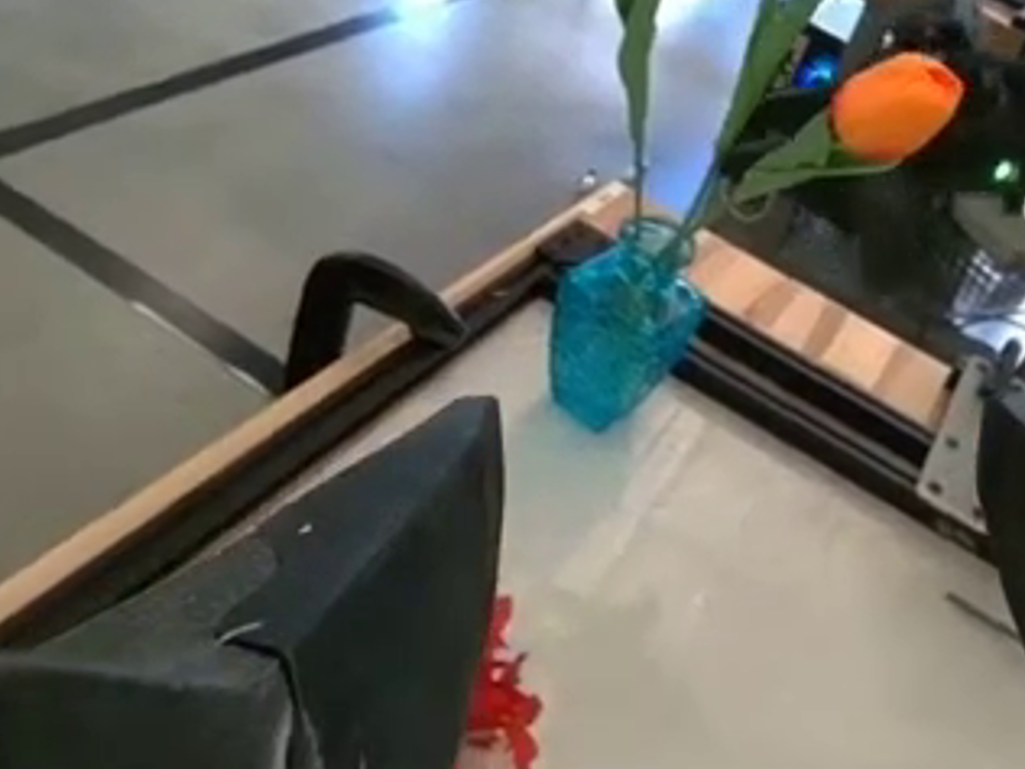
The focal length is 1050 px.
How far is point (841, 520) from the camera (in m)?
0.64
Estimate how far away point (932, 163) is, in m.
0.49
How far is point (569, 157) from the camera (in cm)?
267.3
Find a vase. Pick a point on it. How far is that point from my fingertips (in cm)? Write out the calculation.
Where the fingertips would meet: at (744, 450), depth: about 11.0 cm
Vase: at (630, 306), depth: about 58.2 cm
Ahead = object depth - fingertip depth = 58.2 - 11.0 = 47.2 cm
Right of the fingertips: about -1.9 cm
Down from the fingertips: about 0.3 cm
Straight-line distance = sqrt(ahead^2 + right^2 + down^2) = sqrt(47.2^2 + (-1.9)^2 + 0.3^2) = 47.2 cm
